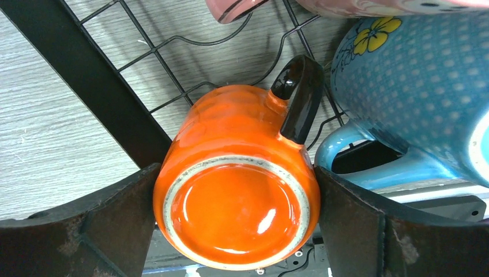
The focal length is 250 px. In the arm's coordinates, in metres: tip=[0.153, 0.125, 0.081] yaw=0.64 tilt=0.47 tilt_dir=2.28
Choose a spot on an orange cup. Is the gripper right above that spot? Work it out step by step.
Orange cup: pixel (236, 195)
Where the gripper would land: (236, 171)
Error right in the picture: about 0.002 m
Error up in the picture: about 0.011 m (measured in the arm's xy plane; from this camera angle, the point appears below the landing spot)
Picture right, in the arm's axes = (cos(yaw), sin(yaw)) = (cos(0.64), sin(0.64)) = (0.802, 0.597)
Picture up, in the arm's axes = (-sin(yaw), cos(yaw)) = (-0.597, 0.802)
Move = error right * picture right + error up * picture up = 0.002 * (0.802, 0.597) + 0.011 * (-0.597, 0.802) = (-0.005, 0.010) m
New position = tip + move = (0.153, 0.125) + (-0.005, 0.010) = (0.148, 0.135) m
Distance to move = sqrt((-0.005)^2 + 0.010^2) = 0.011 m
Lined up (within 0.02 m)? 0.011 < 0.02, so yes
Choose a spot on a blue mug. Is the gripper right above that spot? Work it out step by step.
Blue mug: pixel (410, 68)
Where the gripper would land: (236, 171)
Error right in the picture: about 0.072 m
Error up in the picture: about 0.063 m
Picture right, in the arm's axes = (cos(yaw), sin(yaw)) = (cos(0.64), sin(0.64)) = (0.802, 0.597)
Picture up, in the arm's axes = (-sin(yaw), cos(yaw)) = (-0.597, 0.802)
Move = error right * picture right + error up * picture up = 0.072 * (0.802, 0.597) + 0.063 * (-0.597, 0.802) = (0.020, 0.094) m
New position = tip + move = (0.153, 0.125) + (0.020, 0.094) = (0.173, 0.219) m
Distance to move = sqrt(0.020^2 + 0.094^2) = 0.096 m
Lined up (within 0.02 m)? 0.096 >= 0.02, so no
